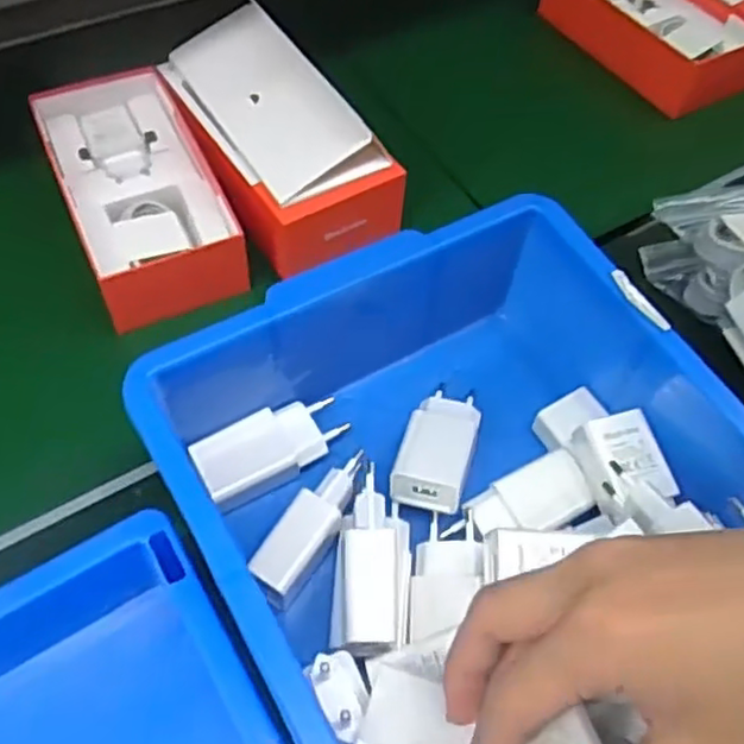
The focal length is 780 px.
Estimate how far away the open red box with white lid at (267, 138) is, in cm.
51.9
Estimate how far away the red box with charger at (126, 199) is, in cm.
51.9
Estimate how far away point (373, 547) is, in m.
0.342
